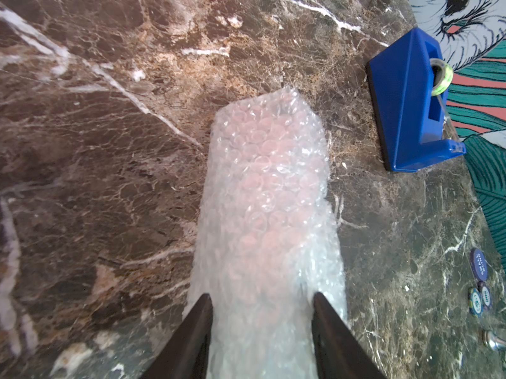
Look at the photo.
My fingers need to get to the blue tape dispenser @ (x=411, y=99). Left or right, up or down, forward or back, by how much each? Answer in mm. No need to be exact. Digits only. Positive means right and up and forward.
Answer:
[179, 59, 203]
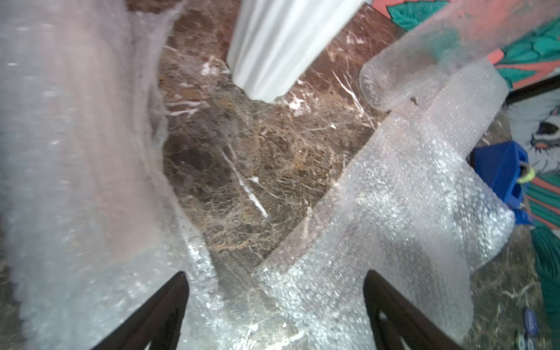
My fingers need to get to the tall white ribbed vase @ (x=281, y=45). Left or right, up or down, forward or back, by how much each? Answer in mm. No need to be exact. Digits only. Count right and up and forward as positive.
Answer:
[6, 100, 122]
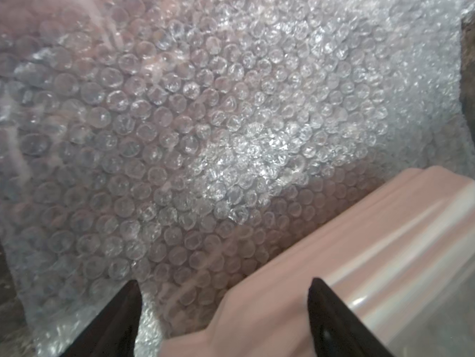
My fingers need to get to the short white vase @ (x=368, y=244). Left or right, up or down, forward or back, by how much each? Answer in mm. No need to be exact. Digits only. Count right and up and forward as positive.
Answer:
[68, 3, 20]
